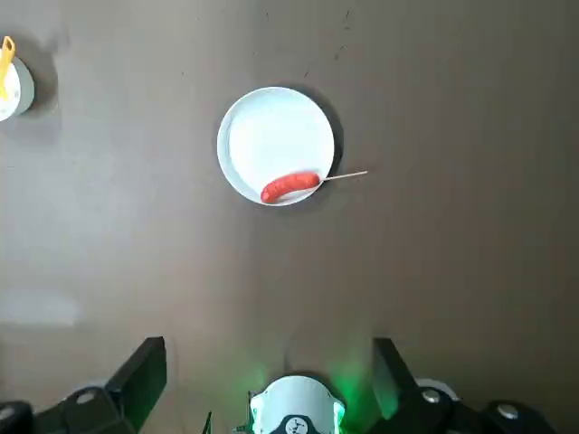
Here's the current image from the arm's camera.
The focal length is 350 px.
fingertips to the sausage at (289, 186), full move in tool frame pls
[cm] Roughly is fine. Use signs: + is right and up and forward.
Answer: 1, 6, 41
